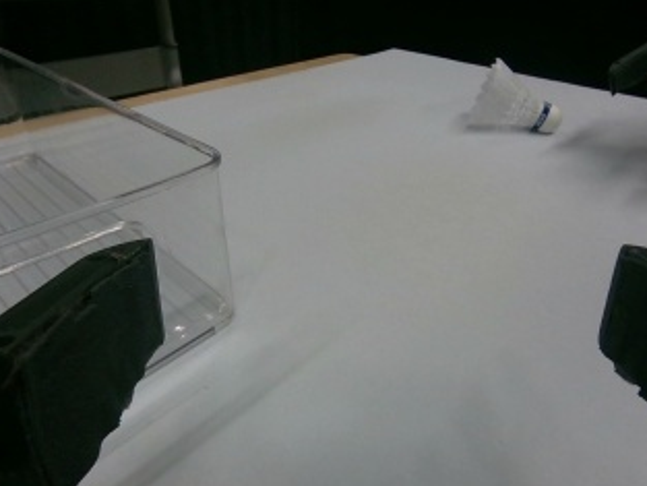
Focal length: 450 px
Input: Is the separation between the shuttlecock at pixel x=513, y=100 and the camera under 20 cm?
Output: no
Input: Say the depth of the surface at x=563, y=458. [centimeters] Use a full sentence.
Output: The camera sees the surface at x=563, y=458 at a depth of 15.2 cm.
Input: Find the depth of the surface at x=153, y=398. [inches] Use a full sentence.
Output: From where the picture was taken, the surface at x=153, y=398 is about 6.7 in away.
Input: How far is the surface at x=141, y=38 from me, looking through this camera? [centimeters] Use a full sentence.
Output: In camera coordinates, the surface at x=141, y=38 has a depth of 158.1 cm.
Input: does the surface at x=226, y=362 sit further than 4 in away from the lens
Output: yes
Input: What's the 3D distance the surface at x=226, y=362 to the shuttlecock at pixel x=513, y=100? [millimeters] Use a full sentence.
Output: The actual distance between the surface at x=226, y=362 and the shuttlecock at pixel x=513, y=100 is close to 351 mm.
